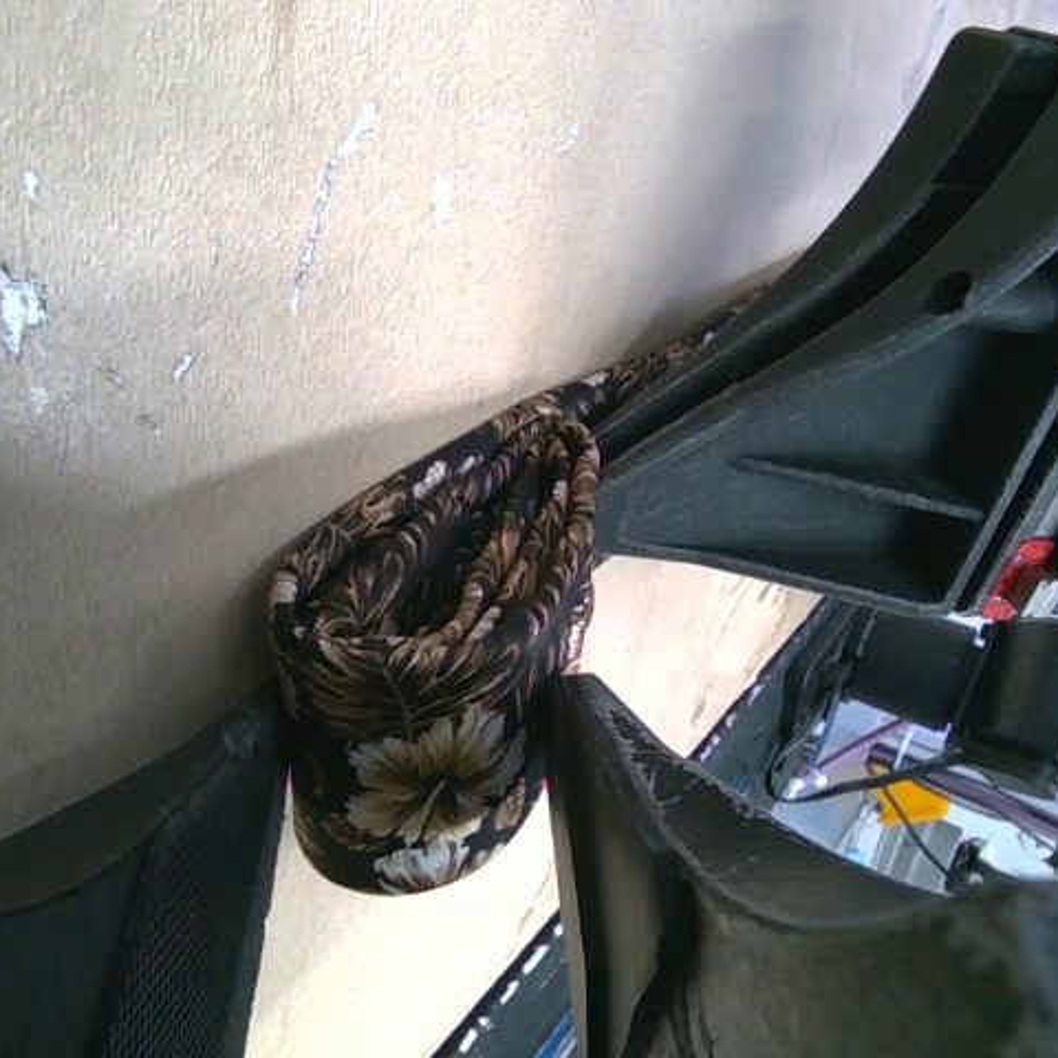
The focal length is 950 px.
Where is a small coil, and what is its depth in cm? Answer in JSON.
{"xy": [428, 642], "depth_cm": 13.2}
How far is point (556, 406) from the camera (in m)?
0.186
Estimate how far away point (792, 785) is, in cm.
54.4
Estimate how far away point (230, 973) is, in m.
0.104
